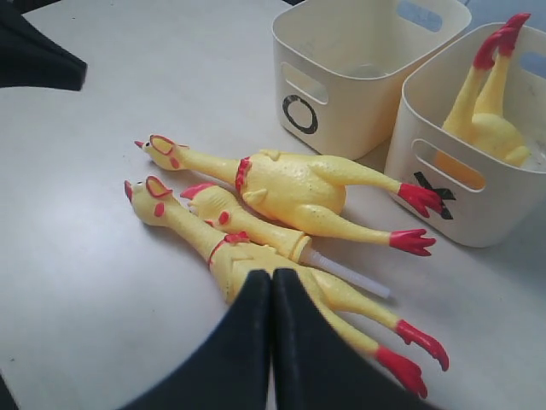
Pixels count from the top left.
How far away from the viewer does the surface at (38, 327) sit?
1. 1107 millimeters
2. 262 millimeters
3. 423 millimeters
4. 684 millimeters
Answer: 3. 423 millimeters
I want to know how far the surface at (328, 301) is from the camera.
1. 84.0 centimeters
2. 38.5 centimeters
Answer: 2. 38.5 centimeters
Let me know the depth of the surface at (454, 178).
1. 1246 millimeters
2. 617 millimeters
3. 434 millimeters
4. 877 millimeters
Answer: 3. 434 millimeters
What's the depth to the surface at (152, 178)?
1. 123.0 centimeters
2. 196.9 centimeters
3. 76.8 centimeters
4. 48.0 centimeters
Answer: 4. 48.0 centimeters
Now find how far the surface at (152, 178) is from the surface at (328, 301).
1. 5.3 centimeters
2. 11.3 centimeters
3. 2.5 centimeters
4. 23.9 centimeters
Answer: 4. 23.9 centimeters
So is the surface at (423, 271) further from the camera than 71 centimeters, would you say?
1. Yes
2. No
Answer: 2. No
